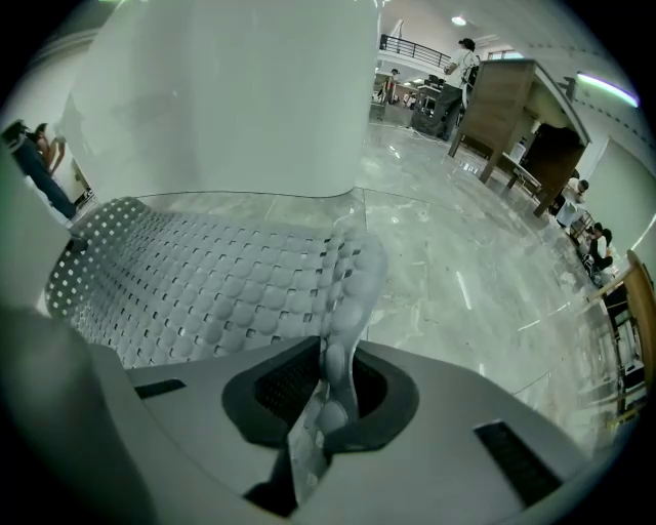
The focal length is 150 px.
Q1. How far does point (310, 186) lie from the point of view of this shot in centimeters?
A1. Roughly 27.5 centimetres

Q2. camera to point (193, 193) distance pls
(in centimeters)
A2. Roughly 30.7 centimetres

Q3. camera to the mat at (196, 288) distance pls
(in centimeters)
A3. Roughly 16.2 centimetres

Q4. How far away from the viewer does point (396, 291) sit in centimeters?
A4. Roughly 17.7 centimetres

